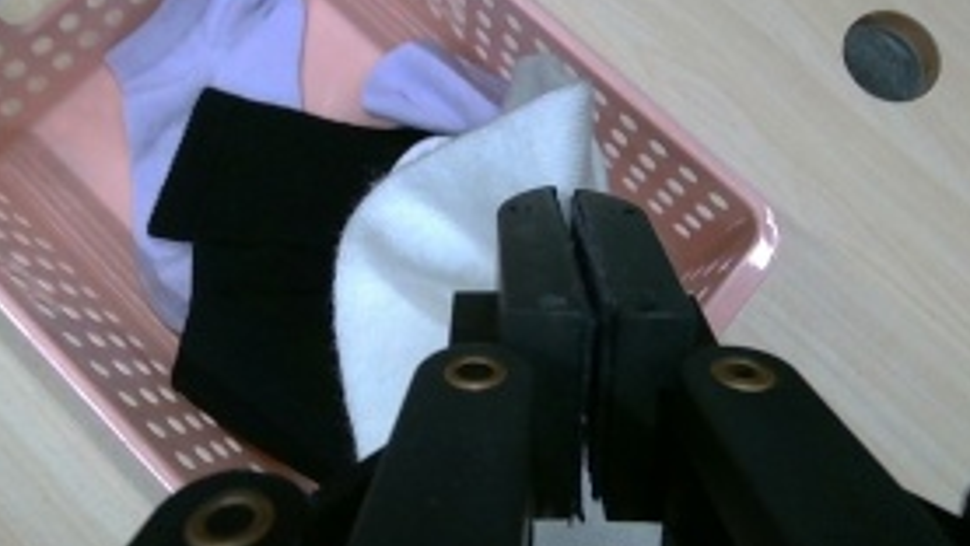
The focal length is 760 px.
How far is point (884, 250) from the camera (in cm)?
35.5
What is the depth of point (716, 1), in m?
0.381
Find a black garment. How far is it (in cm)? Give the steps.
Position in the image: (274, 169)
Edges: (231, 429), (304, 116)
Apparent size = √((304 - 231)² + (429 - 116)²) = 321 px
Real size ≈ 14.1 cm
Distance from the camera = focal length · real size / apparent size = 760 · 14.1 / 321 = 33.4 cm
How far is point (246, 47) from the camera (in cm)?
36.2
